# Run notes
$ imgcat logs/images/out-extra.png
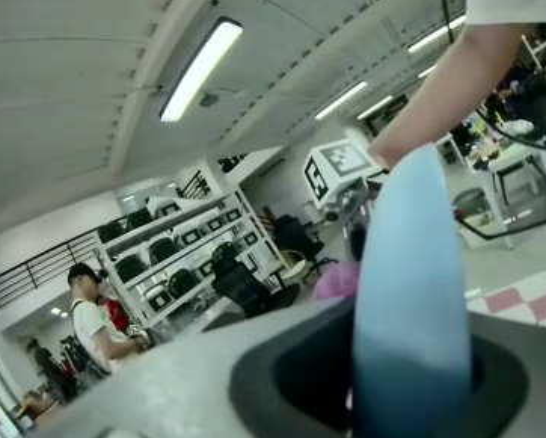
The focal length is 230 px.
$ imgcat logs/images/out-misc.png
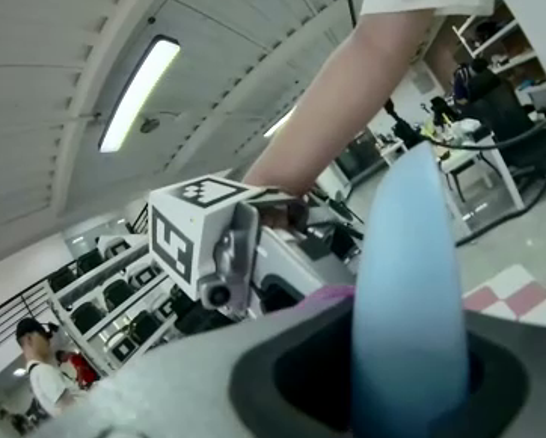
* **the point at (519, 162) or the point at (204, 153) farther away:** The point at (204, 153).
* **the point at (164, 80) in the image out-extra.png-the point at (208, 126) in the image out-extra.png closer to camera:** The point at (164, 80) in the image out-extra.png.
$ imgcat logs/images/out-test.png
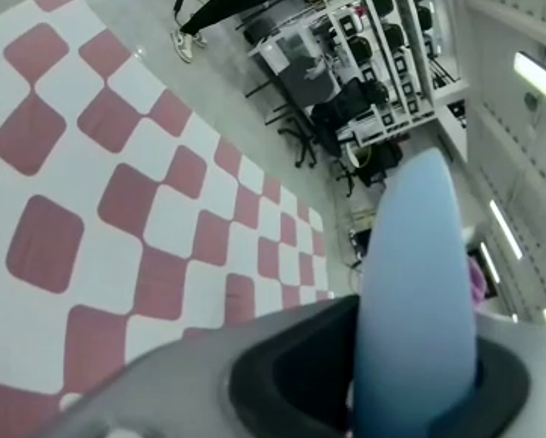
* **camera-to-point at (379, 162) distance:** 333 cm.
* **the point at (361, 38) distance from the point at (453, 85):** 201 cm.
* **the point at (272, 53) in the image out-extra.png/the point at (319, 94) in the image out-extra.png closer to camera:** The point at (272, 53) in the image out-extra.png.
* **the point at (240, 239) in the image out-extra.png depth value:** 357 cm.
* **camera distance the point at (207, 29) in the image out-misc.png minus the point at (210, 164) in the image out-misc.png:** -320 cm.
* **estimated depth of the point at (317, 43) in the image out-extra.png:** 263 cm.
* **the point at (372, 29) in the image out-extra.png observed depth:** 255 cm.
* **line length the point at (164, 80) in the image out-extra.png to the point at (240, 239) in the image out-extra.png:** 226 cm.
